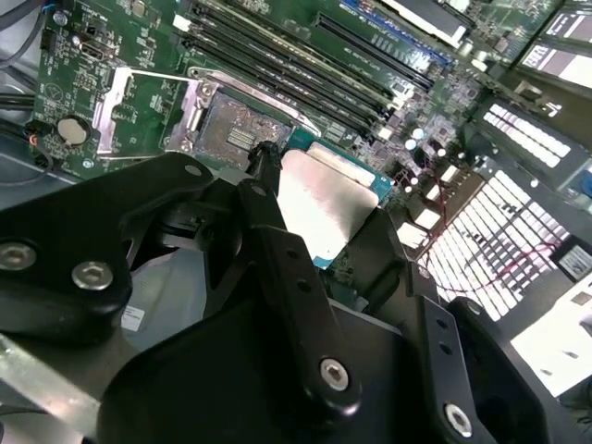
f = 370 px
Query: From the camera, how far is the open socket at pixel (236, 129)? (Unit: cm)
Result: 27.0cm
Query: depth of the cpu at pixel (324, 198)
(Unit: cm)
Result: 15.3cm
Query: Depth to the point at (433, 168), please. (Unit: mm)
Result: 289mm
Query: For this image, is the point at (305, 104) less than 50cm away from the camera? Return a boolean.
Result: true
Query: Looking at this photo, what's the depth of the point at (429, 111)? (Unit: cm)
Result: 26.6cm
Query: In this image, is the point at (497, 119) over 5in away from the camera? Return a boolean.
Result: true
